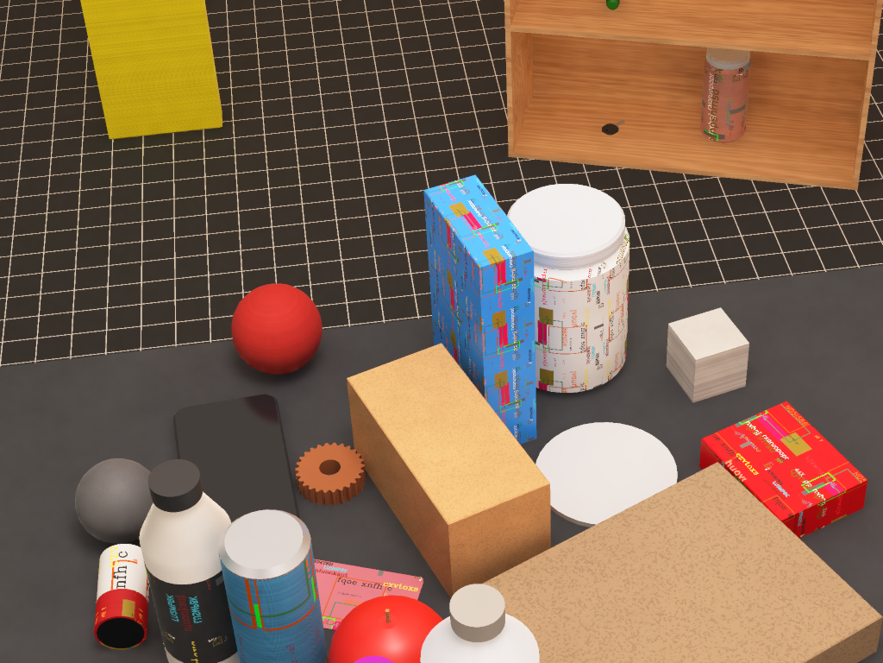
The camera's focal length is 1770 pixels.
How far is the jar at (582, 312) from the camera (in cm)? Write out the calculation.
Actual size ≈ 14.8 cm
Opposite edges: (561, 184), (595, 386)
Apparent size = √((595 − 561)² + (386 − 184)²) = 205 px
Distance = focal length × actual size ÷ apparent size = 1770 × 14.8 ÷ 205 = 127.8 cm
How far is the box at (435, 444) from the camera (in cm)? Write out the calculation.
Actual size ≈ 16.6 cm
Opposite edges: (383, 364), (516, 565)
Apparent size = √((516 − 383)² + (565 − 364)²) = 241 px
Distance = focal length × actual size ÷ apparent size = 1770 × 16.6 ÷ 241 = 121.9 cm
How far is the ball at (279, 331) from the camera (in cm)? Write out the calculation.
Actual size ≈ 6.5 cm
Opposite edges: (244, 296), (308, 360)
Apparent size = √((308 − 244)² + (360 − 296)²) = 91 px
Distance = focal length × actual size ÷ apparent size = 1770 × 6.5 ÷ 91 = 126.4 cm
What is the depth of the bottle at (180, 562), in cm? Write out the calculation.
Actual size ≈ 4.4 cm
Opposite edges: (145, 564), (219, 560)
Apparent size = √((219 − 145)² + (564 − 560)²) = 74 px
Distance = focal length × actual size ÷ apparent size = 1770 × 4.4 ÷ 74 = 105.2 cm
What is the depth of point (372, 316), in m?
2.57
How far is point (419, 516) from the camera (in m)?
1.15
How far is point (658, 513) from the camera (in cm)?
114.4
